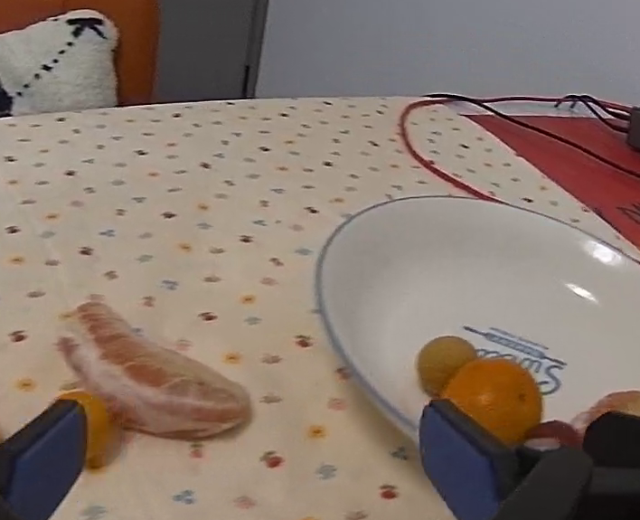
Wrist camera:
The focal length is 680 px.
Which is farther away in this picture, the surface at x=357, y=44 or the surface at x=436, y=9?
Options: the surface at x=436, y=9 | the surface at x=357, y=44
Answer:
the surface at x=357, y=44
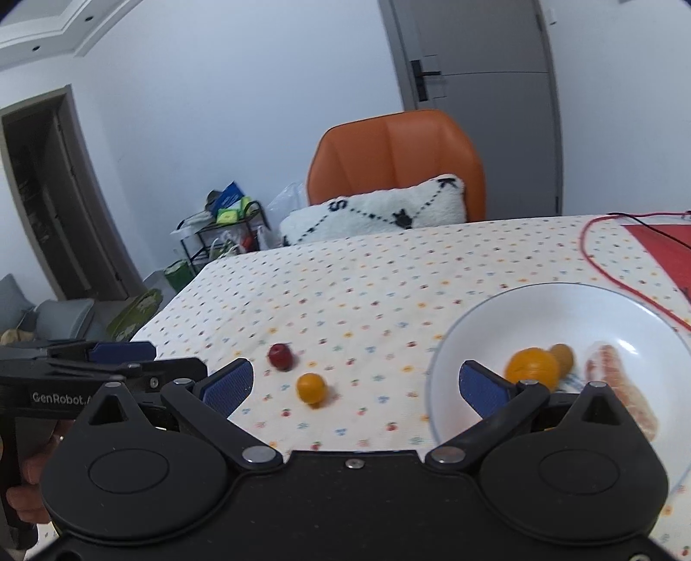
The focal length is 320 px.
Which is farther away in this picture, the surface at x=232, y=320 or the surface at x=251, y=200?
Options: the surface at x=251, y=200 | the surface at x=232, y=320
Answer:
the surface at x=251, y=200
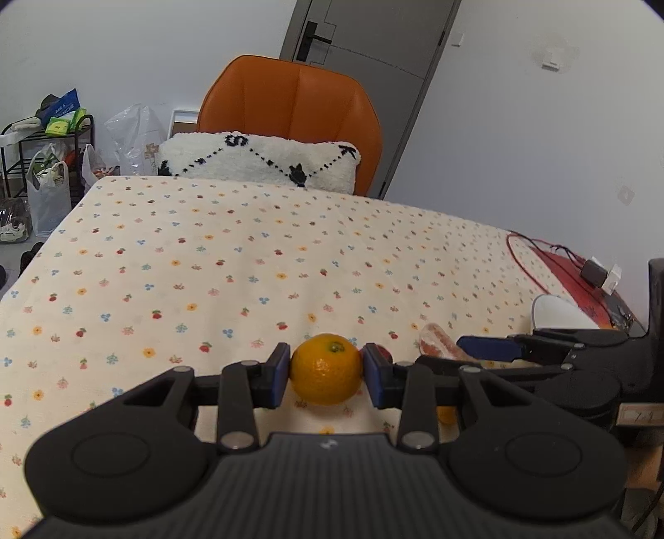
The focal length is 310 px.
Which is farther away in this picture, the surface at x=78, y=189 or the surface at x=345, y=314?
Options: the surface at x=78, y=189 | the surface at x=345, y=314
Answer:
the surface at x=78, y=189
